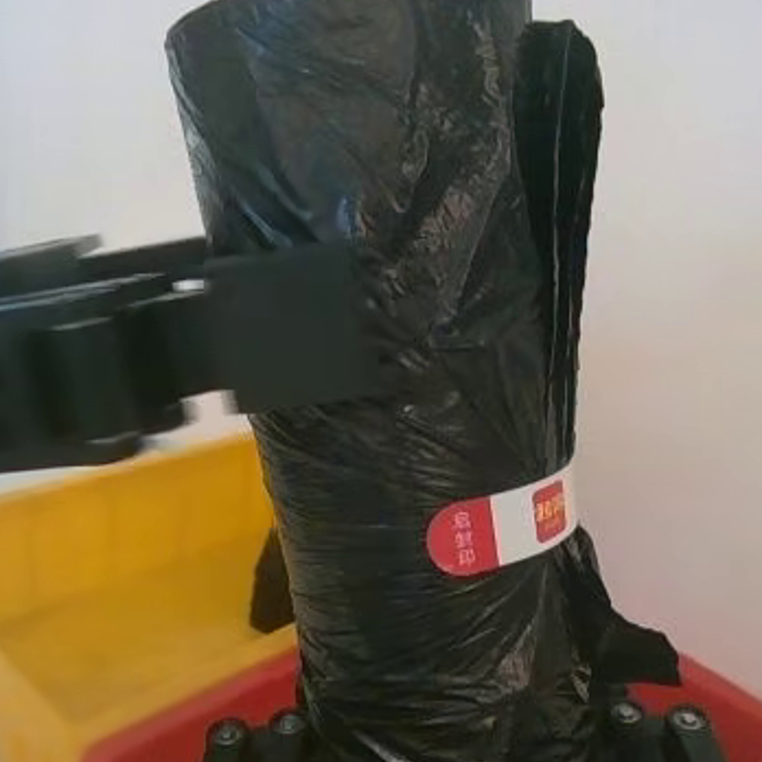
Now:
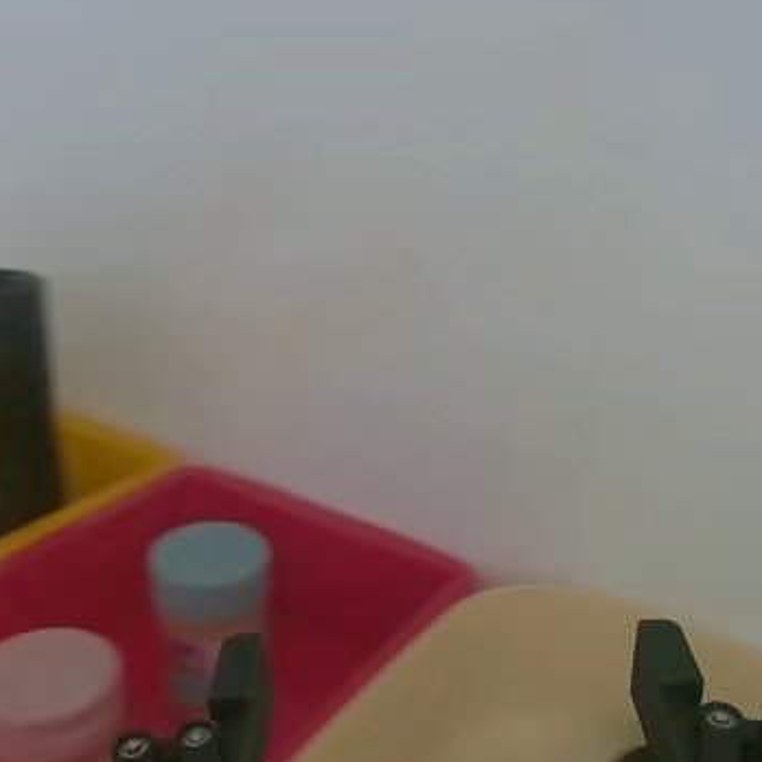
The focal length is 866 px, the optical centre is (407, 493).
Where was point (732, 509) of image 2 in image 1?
out of view
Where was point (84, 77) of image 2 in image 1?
hidden
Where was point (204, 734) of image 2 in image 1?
on the gripper
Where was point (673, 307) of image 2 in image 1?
out of view
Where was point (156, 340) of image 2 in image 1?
hidden
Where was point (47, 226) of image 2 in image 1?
hidden
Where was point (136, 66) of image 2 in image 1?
hidden
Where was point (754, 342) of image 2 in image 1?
out of view
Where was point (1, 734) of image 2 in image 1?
out of view
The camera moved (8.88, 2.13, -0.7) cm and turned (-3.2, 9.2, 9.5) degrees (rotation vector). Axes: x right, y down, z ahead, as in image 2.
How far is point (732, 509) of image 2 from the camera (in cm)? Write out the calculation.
In image 1: out of view, so can't triangulate
Depth by eye ≈ 32.3 cm
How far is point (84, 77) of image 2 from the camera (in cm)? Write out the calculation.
In image 1: hidden, so can't triangulate
Depth by eye ≈ 40.4 cm
